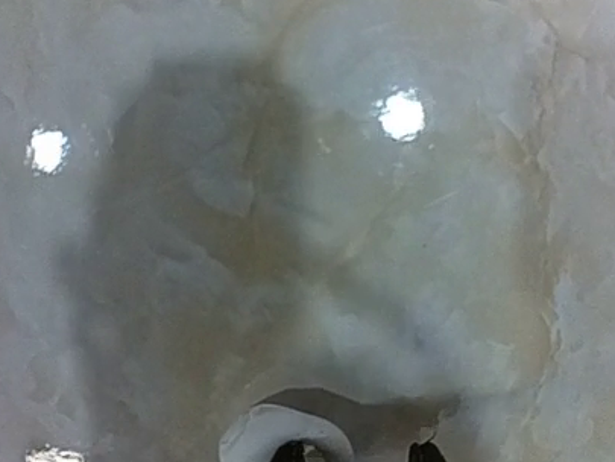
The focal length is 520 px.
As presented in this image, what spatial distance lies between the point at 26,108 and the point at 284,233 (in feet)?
0.200

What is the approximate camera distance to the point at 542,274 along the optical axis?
0.102 m

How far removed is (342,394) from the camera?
0.106 meters

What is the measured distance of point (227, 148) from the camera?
98 mm

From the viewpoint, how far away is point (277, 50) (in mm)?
95

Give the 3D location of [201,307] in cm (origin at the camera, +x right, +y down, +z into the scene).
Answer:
(-2.2, 1.6, 10.3)

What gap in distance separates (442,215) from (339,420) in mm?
49

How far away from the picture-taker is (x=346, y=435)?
10.8 cm

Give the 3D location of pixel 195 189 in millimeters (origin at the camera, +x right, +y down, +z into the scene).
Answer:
(-22, -8, 99)

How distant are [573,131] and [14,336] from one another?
13.1 cm

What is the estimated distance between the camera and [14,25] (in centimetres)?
9.4

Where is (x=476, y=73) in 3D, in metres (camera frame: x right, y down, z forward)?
(0.033, -0.031, 0.095)

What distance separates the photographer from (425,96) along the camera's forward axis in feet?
0.315

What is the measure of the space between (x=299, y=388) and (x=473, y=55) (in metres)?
0.077

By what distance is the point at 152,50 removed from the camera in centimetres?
9.5

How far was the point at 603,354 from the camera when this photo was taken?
0.346 ft

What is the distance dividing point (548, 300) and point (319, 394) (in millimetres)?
53

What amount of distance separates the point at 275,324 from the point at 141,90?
54 mm
